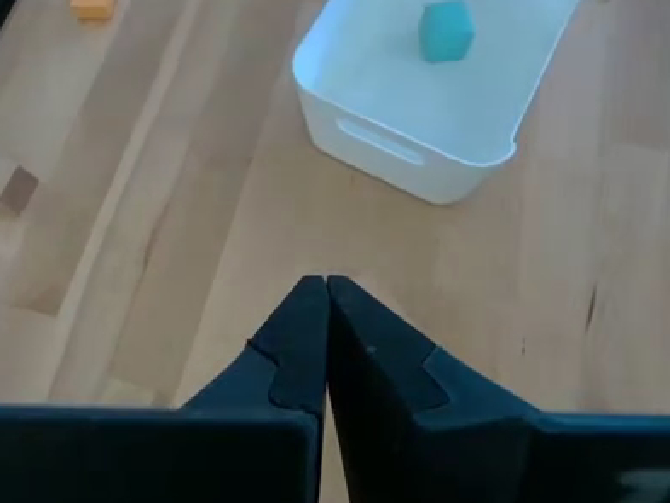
Prompt: How far is the fingertip position from the white plastic tray near (416, 120)?
Response: 0.319 m

Prompt: Work out how far left or right the teal block is from the claw.
Response: 0.117 m right

Prompt: How far forward until the jaws are level with the teal block?
Response: 0.328 m

